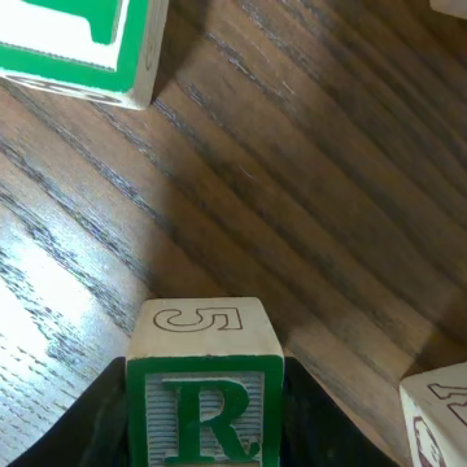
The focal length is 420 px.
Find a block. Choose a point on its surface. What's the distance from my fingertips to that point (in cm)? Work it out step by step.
Where the fingertips would meet: pixel (193, 383), depth ~ 9.5 cm
Block: pixel (204, 358), depth ~ 7.6 cm
Ahead = object depth - fingertip depth = 7.6 - 9.5 = -1.9 cm
Right of the fingertips ~ 0.2 cm
Down from the fingertips ~ -1.1 cm
Straight-line distance = sqrt(ahead**2 + right**2 + down**2) = sqrt((-1.9)**2 + 0.2**2 + (-1.1)**2) = 2.2 cm
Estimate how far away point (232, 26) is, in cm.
9.5
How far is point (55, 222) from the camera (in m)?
0.103
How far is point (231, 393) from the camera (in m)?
0.076
